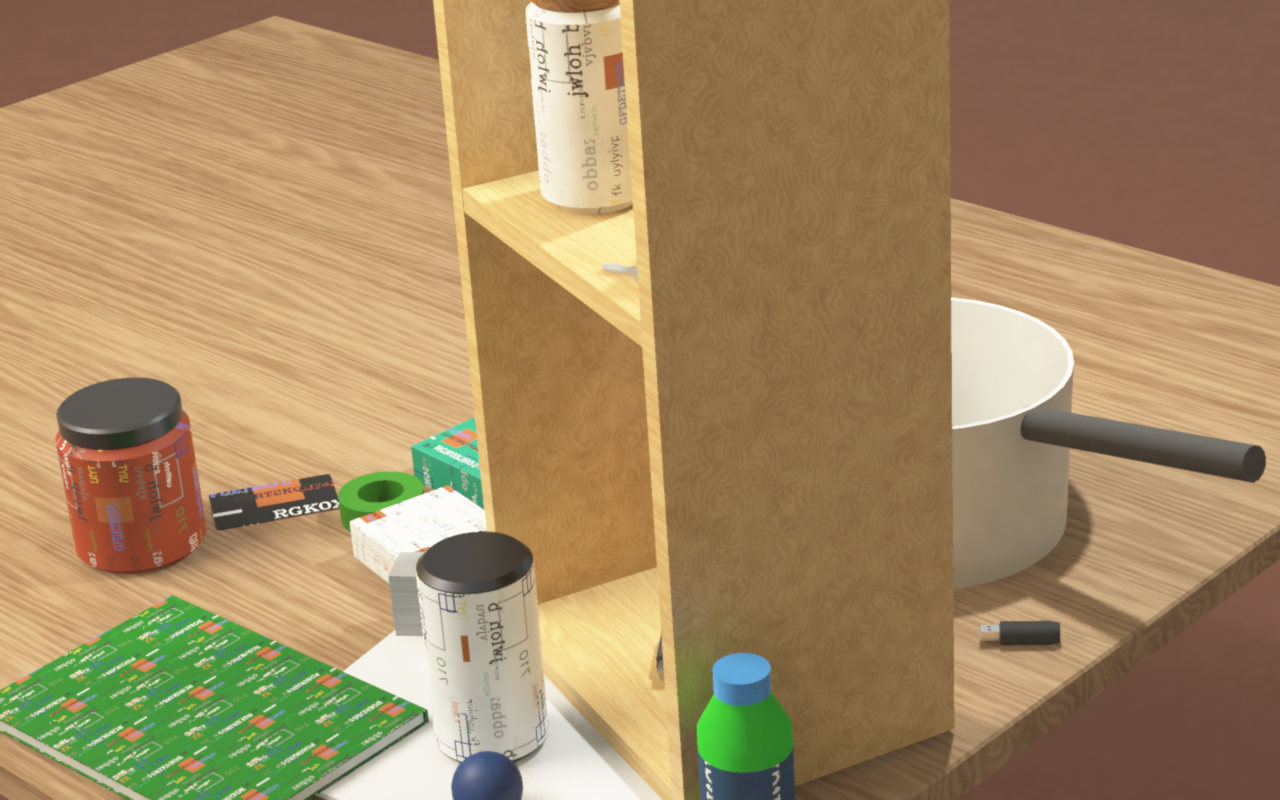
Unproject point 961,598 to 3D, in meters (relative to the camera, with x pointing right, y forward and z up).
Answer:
(0.201, 1.589, -0.124)

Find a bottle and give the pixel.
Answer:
(745, 735)

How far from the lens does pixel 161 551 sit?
1.674 metres

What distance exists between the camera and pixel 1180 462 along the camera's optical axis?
4.826ft

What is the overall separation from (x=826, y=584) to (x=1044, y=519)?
11.49 inches

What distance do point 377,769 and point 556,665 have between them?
0.129m

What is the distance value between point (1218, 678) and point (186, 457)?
59.53 inches

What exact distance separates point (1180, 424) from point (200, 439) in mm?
704

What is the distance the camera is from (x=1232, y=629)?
2.912 m

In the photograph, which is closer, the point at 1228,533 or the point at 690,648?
the point at 690,648

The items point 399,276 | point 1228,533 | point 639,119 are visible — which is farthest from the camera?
point 399,276

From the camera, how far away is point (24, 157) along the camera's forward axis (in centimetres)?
241.7

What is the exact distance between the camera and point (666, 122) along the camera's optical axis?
47.80 inches

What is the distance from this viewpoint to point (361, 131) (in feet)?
7.954

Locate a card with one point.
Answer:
(274,502)

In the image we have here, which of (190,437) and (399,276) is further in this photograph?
(399,276)

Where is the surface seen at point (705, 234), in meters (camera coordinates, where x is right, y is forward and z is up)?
(0.032, 1.249, 0.081)

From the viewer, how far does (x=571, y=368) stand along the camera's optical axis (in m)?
1.527

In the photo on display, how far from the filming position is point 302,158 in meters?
2.368
